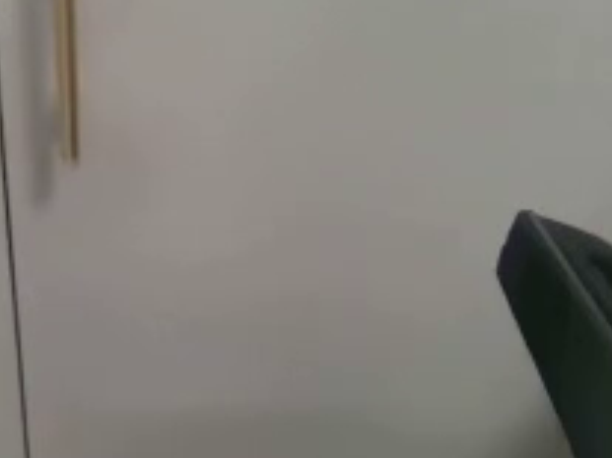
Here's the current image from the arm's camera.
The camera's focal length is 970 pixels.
From the look of it, the point at (4, 356) is 594 mm from the camera.
From the look of it, the point at (347, 246) is 581 mm from the camera.
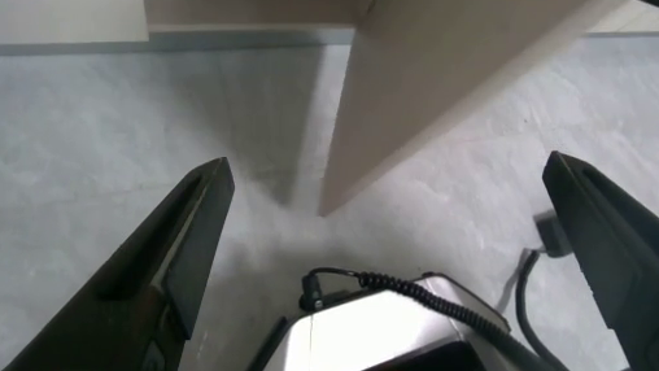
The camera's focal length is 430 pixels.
From the look of it, the point at (166, 81) is 802 mm from the camera.
From the look of it, the point at (528, 209) is 1015 mm from the camera.
